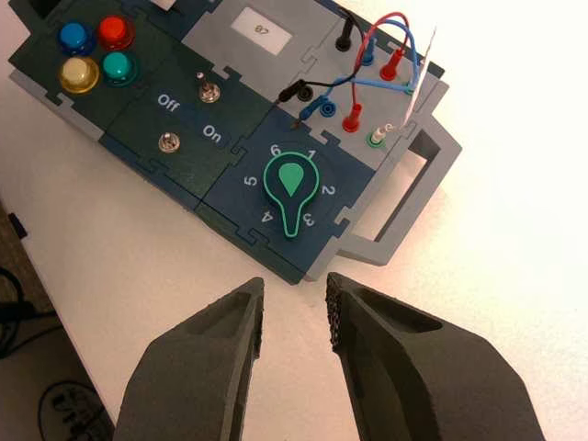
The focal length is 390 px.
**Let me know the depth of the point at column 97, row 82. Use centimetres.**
31.7 cm

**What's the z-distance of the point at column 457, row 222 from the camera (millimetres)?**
405 mm

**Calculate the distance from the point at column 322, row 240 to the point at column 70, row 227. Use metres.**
0.260 m

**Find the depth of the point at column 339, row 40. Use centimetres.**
32.9 cm

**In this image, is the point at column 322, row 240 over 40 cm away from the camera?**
No

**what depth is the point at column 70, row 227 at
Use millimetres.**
380 mm

